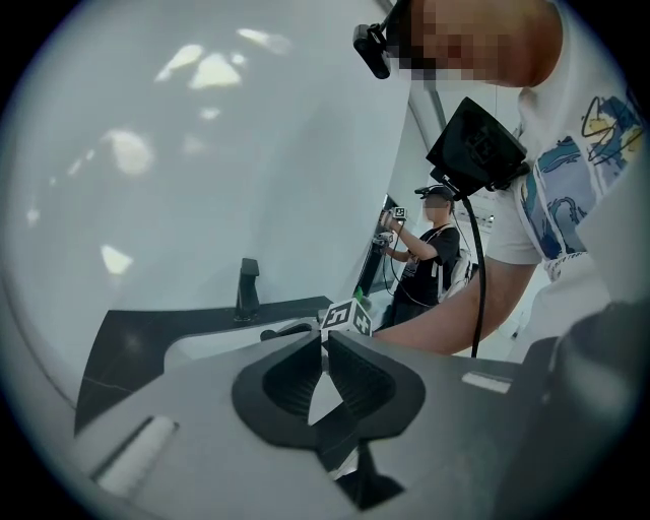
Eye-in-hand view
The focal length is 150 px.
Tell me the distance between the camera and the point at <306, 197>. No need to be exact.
The distance between the camera and the point at <306, 197> comes out to 51 cm.

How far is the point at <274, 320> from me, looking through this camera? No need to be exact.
The camera depth at the point at <274, 320> is 47 cm.

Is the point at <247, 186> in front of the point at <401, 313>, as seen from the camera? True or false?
true

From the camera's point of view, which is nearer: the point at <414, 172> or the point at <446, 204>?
The point at <414, 172> and the point at <446, 204> differ in depth, and the closer of them is the point at <446, 204>.

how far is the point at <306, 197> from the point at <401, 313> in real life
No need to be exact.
As the crow flies, the point at <401, 313> to the point at <306, 197> is 88 cm.

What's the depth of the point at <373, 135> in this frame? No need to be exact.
The point at <373, 135> sits 60 cm from the camera.

